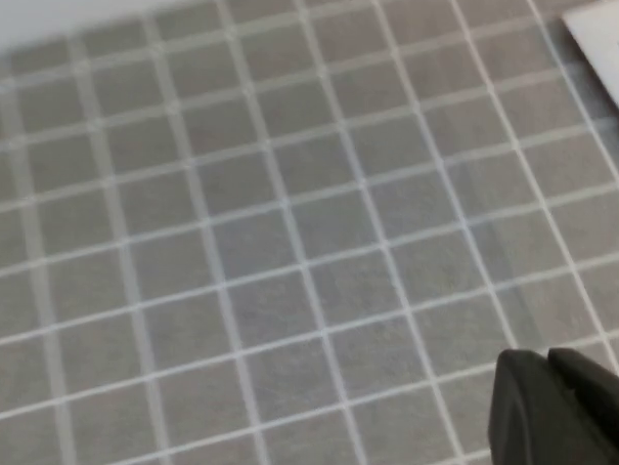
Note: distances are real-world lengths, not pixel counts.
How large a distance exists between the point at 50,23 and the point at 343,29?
0.190m

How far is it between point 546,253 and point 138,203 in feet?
0.810

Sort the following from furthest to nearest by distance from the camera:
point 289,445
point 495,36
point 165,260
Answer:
point 495,36
point 165,260
point 289,445

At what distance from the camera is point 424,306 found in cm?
35.0

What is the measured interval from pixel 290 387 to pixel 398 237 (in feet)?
0.356

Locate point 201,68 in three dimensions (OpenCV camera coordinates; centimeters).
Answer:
(-7.3, -11.1, 41.5)

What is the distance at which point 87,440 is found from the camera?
0.332 meters

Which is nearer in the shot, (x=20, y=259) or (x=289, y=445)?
(x=289, y=445)

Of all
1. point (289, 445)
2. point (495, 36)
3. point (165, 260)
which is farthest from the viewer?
point (495, 36)

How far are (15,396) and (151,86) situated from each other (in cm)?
20.9

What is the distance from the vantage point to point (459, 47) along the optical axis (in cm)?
41.3

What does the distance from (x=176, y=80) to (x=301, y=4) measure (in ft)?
0.334

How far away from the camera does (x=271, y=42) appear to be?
419 millimetres

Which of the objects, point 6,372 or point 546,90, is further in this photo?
point 546,90

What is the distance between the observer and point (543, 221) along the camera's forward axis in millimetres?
366

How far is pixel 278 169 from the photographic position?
0.386 metres

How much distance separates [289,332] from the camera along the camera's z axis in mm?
348

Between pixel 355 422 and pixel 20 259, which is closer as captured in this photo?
pixel 355 422

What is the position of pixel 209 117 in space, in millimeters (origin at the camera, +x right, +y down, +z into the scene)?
(-66, -75, 401)

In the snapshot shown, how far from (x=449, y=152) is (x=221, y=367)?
19.1 centimetres

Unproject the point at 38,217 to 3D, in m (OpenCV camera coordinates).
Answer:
(-0.168, -0.009, 0.381)

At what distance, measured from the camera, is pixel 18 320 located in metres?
0.358

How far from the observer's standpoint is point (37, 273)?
14.50 inches
